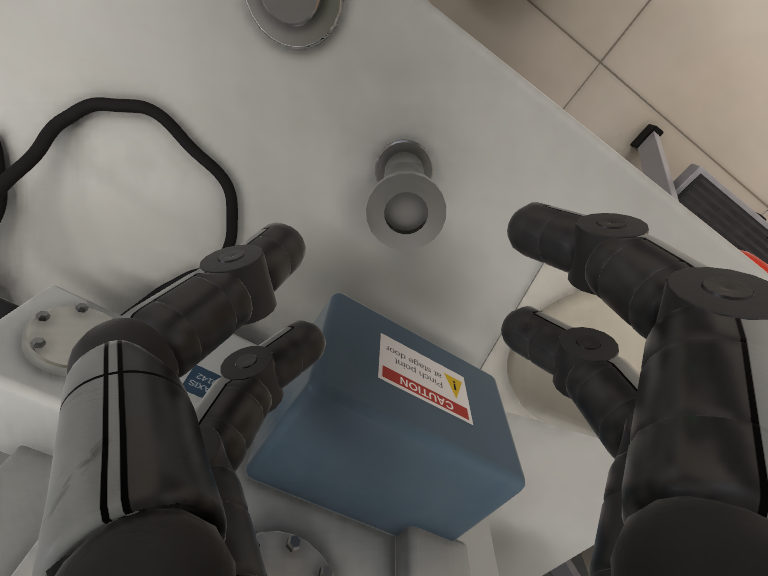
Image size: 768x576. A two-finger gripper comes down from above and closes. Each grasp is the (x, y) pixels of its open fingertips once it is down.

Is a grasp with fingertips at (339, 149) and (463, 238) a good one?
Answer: Yes

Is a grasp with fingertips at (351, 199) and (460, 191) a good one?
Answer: Yes

